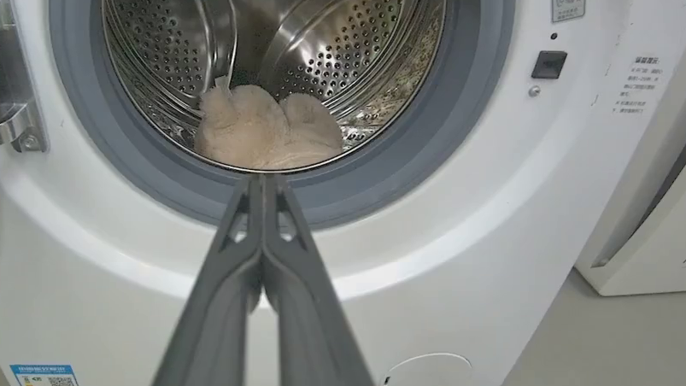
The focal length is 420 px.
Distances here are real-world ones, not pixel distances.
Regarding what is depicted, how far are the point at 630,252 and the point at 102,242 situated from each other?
0.809 metres

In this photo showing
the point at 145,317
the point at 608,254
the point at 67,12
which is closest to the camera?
the point at 67,12

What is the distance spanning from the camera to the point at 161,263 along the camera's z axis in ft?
1.285

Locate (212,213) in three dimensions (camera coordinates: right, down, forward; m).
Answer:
(-0.119, 0.019, 0.369)

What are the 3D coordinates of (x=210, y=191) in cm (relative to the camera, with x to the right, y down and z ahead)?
(-12.6, 0.0, 38.4)

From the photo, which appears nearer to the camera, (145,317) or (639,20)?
(639,20)

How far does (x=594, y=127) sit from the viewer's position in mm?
371

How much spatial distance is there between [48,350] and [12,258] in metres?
0.137

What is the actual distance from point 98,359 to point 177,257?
16.6 centimetres

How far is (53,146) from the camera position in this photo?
0.303 meters

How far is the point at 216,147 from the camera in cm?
46.3

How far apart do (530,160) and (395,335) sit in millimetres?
233

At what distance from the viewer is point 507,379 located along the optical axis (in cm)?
68.2

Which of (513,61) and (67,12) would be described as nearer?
(67,12)

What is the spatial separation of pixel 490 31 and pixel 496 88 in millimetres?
53

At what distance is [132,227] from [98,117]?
0.114 metres

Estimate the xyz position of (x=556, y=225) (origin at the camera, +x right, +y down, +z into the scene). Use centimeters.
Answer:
(19.7, 2.9, 43.1)

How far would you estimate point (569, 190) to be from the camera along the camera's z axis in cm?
40.7

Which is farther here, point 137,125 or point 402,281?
point 402,281

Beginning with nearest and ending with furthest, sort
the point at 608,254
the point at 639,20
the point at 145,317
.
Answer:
the point at 639,20 < the point at 145,317 < the point at 608,254

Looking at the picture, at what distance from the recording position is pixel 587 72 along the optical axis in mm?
355

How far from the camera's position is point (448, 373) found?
22.02 inches

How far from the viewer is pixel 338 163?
451mm
